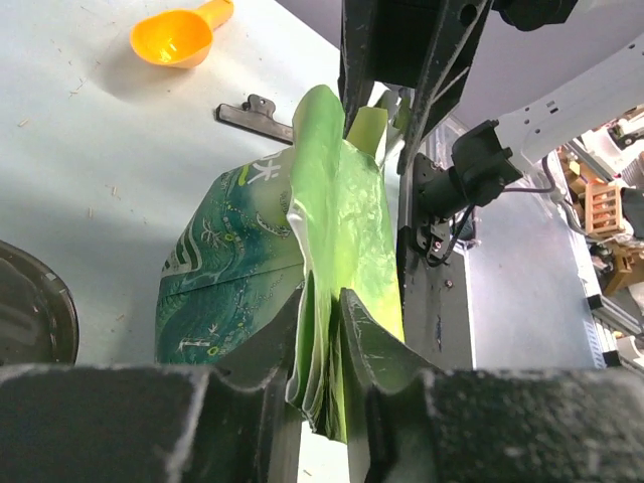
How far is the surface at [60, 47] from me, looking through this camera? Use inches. Depth: 14.4 in.
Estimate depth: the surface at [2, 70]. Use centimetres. Somewhere near 32.5 cm.
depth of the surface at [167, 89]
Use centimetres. Roughly 41.9 cm.
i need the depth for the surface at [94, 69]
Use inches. 14.8 in.
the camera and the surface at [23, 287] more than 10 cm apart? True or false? true
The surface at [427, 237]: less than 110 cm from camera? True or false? true
